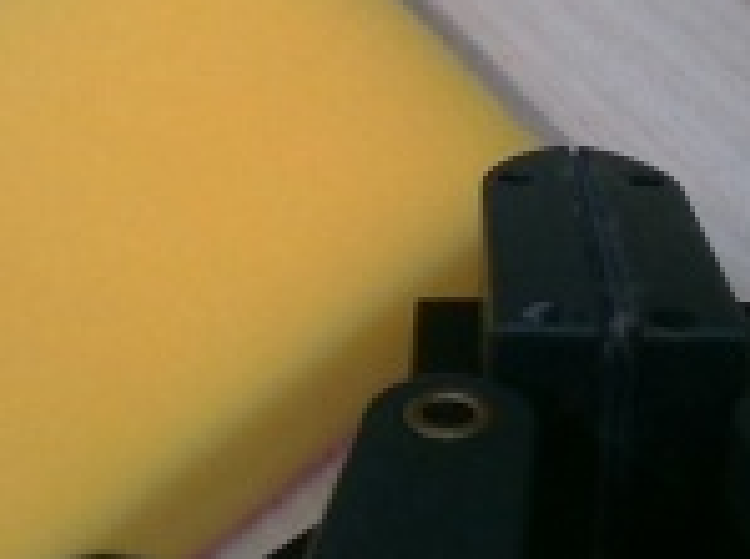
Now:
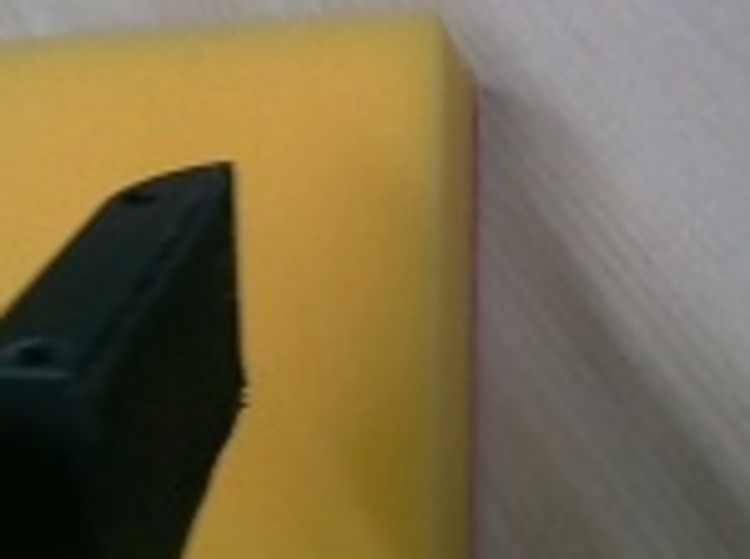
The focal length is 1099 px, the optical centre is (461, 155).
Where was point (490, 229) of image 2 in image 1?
hidden
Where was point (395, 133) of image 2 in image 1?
moved
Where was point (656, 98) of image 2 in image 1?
out of view
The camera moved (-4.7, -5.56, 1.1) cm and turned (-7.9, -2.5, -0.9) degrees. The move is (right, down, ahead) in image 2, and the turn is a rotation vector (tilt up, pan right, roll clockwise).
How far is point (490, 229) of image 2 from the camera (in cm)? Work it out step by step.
Match in image 1: hidden, so can't triangulate
Depth by eye ≈ 15.4 cm
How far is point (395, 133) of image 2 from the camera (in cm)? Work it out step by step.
Match in image 1: it moved, so can't triangulate
Depth by eye ≈ 13.4 cm
